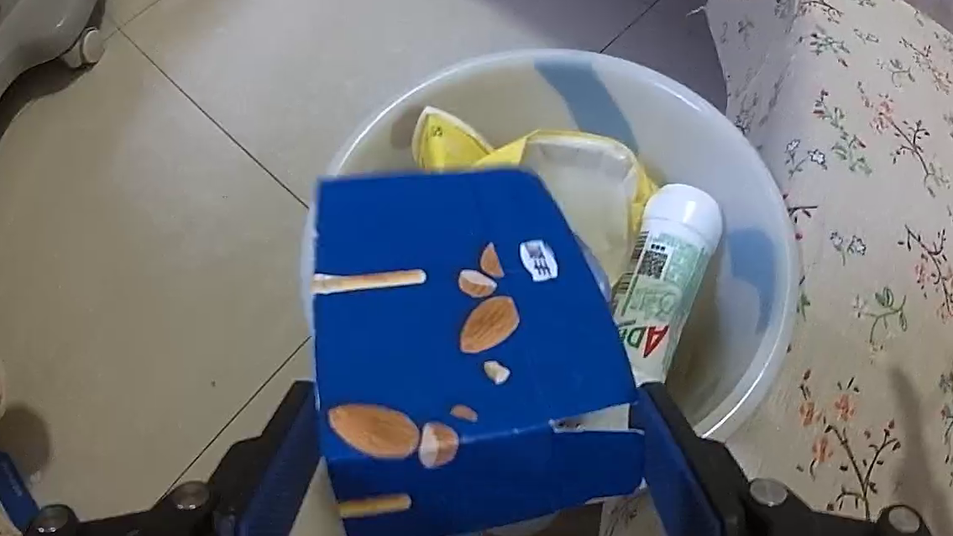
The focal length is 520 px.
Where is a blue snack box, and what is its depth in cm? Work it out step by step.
Pixel: (457, 345)
Edge pixels: (314, 369), (617, 327)
Size in pixels = sqrt((617 - 314)**2 + (369 - 327)**2) = 306 px
Actual size ~ 7.0 cm
Distance from the camera = focal length * actual size / size in pixels = 520 * 7.0 / 306 = 11.9 cm
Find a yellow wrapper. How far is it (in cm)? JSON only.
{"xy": [583, 160], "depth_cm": 20.1}
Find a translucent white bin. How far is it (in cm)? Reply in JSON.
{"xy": [767, 202], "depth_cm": 17.8}
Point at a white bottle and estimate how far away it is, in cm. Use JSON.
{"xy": [667, 270], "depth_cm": 19.6}
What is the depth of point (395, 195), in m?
0.142
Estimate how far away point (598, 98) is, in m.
0.230
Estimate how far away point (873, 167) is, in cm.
20.6
